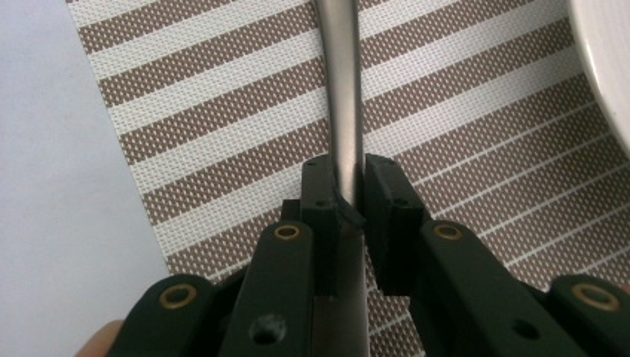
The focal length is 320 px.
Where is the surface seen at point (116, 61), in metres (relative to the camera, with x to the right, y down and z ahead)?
(-0.073, -0.043, 0.117)

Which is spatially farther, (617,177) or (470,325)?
(617,177)

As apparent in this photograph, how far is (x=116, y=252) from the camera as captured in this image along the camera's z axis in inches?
4.18

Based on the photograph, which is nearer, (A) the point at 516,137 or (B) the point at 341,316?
(B) the point at 341,316

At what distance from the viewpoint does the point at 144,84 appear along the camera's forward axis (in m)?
0.116

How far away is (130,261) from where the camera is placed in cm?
10.6

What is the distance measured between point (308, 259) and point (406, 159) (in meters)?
0.065

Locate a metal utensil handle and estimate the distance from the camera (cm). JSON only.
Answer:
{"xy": [342, 112], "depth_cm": 10.1}

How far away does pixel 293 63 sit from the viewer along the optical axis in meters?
0.119

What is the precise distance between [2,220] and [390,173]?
12.7cm

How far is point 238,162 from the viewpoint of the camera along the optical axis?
113 mm

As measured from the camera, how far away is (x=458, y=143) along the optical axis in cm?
11.6

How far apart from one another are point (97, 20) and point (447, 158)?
13.9cm

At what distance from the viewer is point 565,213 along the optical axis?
0.373 ft

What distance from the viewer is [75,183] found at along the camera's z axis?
109mm

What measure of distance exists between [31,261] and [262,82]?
0.097 metres

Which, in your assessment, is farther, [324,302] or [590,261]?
[590,261]

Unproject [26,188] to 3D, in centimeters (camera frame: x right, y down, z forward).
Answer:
(-9.8, 0.3, 10.9)
